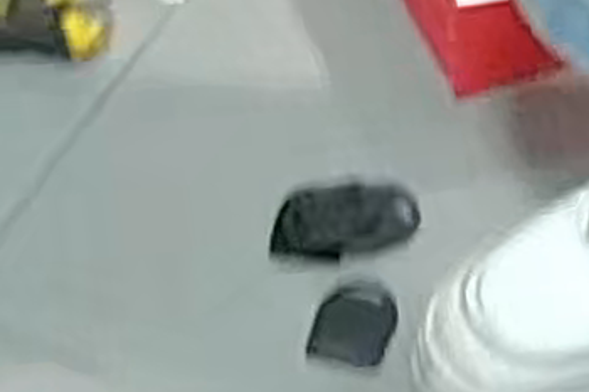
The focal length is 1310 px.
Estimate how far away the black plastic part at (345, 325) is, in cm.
53.0
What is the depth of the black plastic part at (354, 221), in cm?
55.8
